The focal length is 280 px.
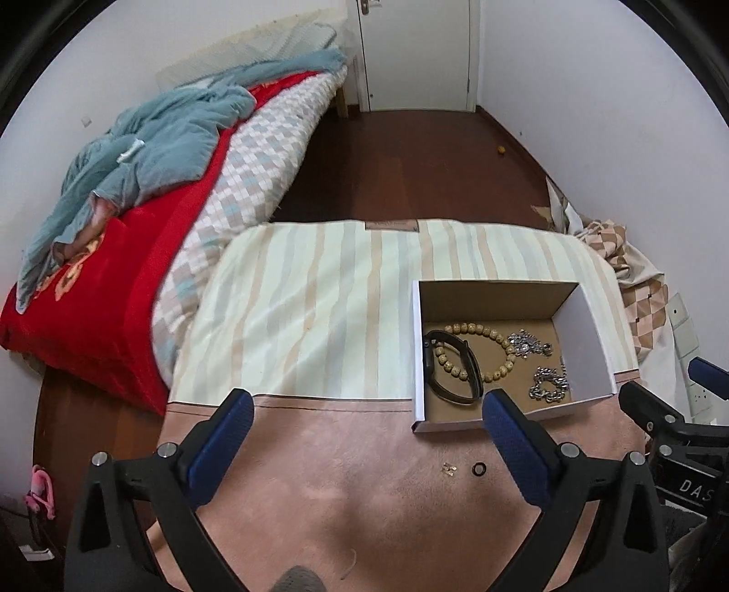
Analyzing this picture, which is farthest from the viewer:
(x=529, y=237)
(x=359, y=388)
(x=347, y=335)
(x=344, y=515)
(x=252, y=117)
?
(x=252, y=117)

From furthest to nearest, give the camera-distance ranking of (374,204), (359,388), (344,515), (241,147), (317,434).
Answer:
(374,204), (241,147), (359,388), (317,434), (344,515)

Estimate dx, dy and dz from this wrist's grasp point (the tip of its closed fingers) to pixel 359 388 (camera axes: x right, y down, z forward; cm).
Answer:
(-0.7, 4.2, 13.1)

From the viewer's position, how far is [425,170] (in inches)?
48.63

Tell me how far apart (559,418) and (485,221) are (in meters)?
0.967

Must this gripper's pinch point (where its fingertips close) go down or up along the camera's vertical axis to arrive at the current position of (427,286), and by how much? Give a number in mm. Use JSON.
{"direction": "up", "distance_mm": 55}

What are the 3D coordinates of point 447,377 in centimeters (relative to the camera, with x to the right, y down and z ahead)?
(7.8, 6.6, 25.8)

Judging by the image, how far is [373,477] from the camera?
21.5 centimetres

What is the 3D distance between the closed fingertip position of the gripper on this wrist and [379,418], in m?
0.133

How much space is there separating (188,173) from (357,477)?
23.37 inches

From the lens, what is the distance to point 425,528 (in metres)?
0.185

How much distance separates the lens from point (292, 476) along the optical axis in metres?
0.219

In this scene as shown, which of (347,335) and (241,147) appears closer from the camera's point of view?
(347,335)

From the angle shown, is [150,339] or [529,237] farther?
[529,237]

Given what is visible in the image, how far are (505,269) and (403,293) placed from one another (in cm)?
14.1

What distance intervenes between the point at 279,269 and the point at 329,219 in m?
0.795

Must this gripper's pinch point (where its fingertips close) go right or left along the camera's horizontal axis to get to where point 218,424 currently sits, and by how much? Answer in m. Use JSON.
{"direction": "left", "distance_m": 0.051}

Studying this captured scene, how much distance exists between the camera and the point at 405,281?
317 mm

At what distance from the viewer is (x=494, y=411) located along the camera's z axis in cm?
9.8

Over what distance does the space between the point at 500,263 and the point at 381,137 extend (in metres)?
1.536

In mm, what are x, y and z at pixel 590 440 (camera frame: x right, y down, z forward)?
(237, 139, 199)

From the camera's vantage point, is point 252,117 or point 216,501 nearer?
point 216,501

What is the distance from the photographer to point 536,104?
0.963m

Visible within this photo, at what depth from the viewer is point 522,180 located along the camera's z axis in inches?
46.35

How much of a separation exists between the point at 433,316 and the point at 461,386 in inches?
3.00

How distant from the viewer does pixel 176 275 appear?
0.326 m

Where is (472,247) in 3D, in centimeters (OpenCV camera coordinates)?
(14.0, -8.1, 34.4)
